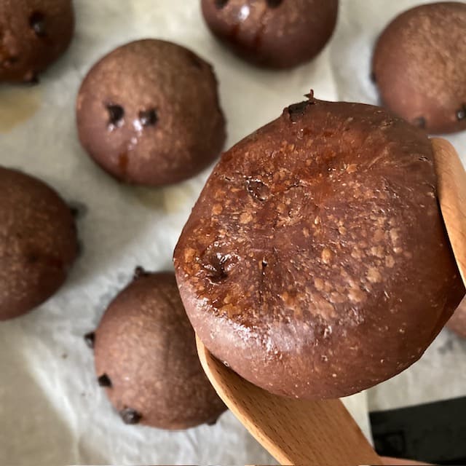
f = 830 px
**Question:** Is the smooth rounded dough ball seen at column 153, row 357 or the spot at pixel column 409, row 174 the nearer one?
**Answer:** The spot at pixel column 409, row 174

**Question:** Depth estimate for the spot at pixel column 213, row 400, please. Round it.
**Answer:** 38 cm

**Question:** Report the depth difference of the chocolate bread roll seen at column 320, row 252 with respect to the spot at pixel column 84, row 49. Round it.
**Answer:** -16 cm

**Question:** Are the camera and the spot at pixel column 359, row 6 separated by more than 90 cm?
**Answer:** No

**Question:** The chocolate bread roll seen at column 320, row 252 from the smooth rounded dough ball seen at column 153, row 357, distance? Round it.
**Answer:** 13 cm

